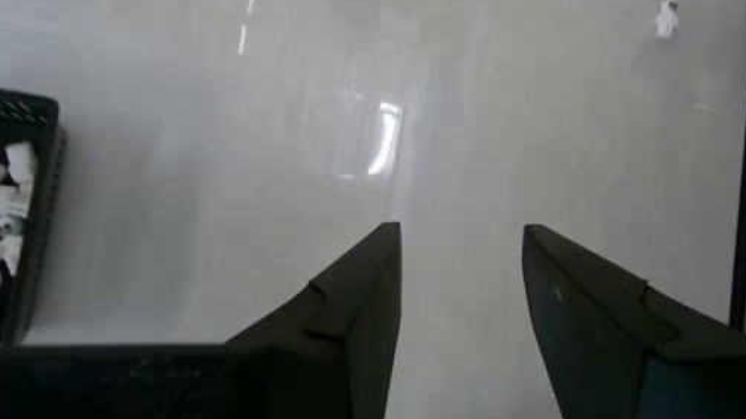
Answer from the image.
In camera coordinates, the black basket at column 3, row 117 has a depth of 286 mm.
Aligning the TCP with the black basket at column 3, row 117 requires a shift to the left.
